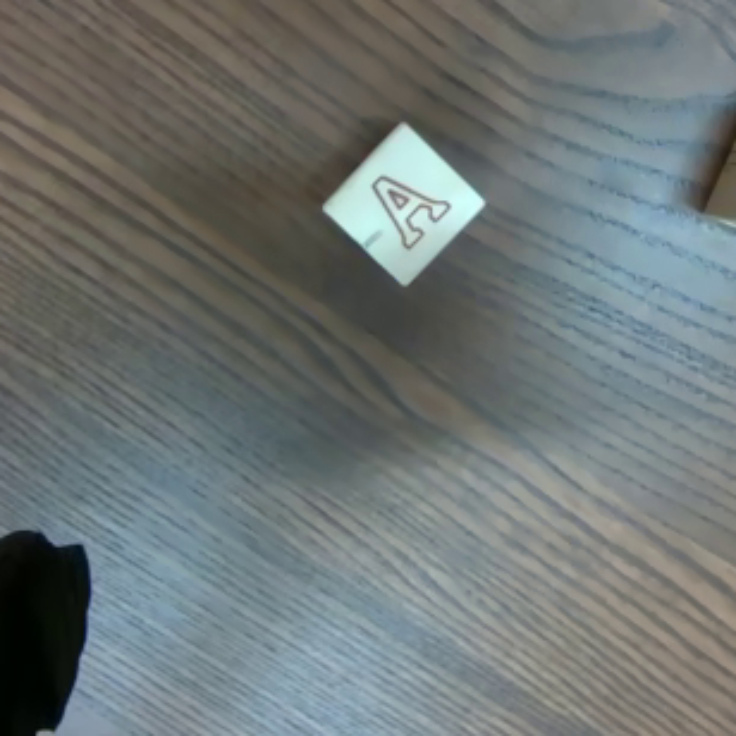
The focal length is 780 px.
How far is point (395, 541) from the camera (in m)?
0.24
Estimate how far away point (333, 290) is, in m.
0.23
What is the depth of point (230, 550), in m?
0.24
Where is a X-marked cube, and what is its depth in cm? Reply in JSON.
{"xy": [402, 206], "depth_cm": 19.3}
